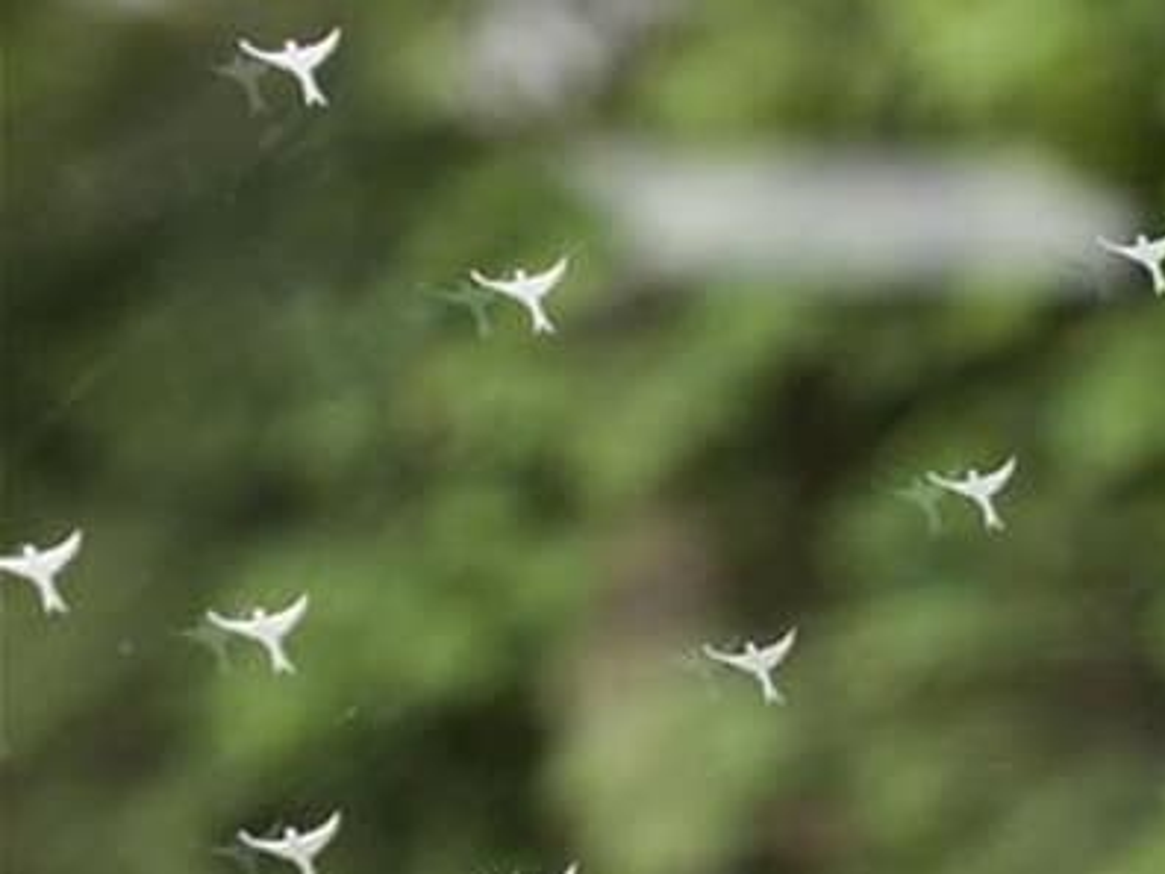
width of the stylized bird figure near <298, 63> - 0.03 meters
